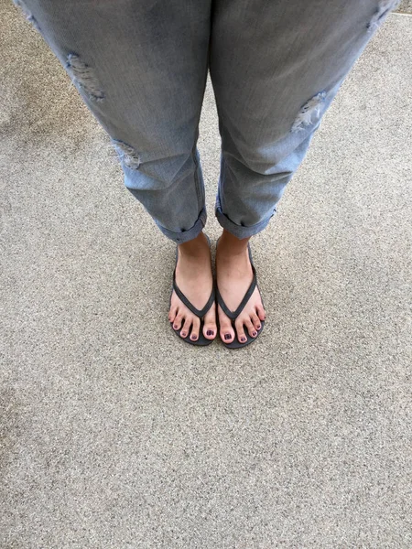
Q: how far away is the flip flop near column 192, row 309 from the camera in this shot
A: 107.1 cm.
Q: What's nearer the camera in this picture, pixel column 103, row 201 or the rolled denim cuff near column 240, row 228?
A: The rolled denim cuff near column 240, row 228.
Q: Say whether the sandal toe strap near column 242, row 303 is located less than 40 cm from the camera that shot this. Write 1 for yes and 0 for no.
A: 0
